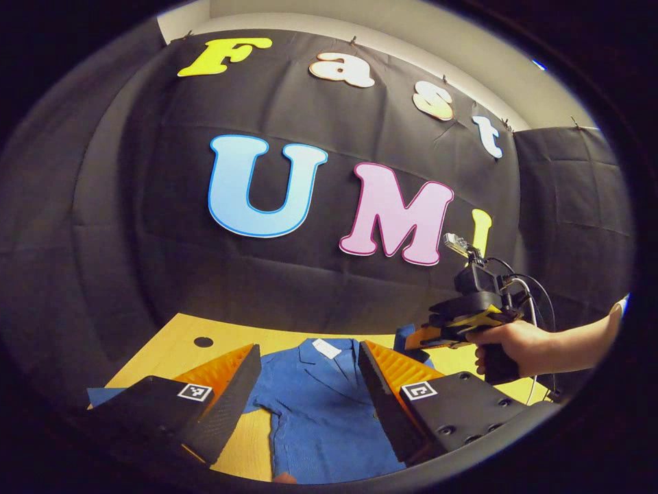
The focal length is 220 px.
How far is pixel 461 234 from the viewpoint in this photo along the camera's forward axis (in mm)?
719

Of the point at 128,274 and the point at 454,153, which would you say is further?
the point at 454,153

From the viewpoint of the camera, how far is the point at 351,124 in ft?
1.786

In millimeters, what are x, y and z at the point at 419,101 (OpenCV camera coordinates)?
(344, -600, 581)

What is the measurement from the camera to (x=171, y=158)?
43.3cm

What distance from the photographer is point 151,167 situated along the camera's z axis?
0.419 metres

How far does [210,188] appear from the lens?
0.487 metres

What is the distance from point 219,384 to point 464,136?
1.025m

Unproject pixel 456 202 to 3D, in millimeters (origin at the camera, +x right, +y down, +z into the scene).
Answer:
(465, -185, 688)

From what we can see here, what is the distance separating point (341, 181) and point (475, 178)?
0.574m

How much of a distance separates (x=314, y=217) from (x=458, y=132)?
0.713 m

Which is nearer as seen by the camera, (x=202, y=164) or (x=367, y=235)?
(x=202, y=164)

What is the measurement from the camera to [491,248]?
2.568 feet

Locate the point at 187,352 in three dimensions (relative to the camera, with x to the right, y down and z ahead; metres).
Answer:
(-0.352, 0.304, 0.410)

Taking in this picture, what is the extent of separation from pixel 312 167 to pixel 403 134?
0.333 meters

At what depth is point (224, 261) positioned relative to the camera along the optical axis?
544mm

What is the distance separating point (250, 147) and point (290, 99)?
0.681ft

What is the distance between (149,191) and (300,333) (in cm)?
67.7

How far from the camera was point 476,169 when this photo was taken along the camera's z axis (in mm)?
689

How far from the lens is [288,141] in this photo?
1.686ft
